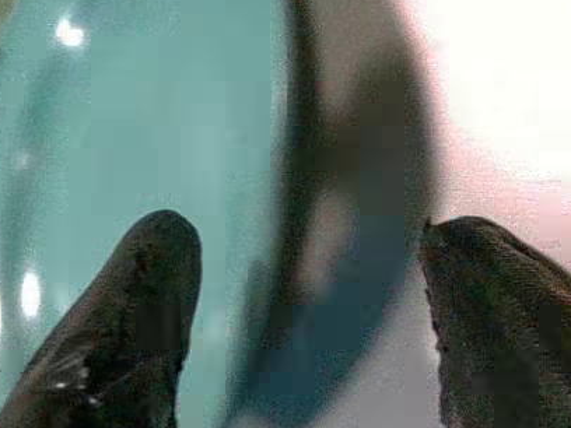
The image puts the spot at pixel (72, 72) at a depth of 229 mm.
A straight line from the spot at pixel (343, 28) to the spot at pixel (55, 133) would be 151 mm long.
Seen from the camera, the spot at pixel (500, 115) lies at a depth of 103 mm.
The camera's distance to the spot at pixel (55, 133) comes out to 235 mm.
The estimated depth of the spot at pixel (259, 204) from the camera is 113 mm.
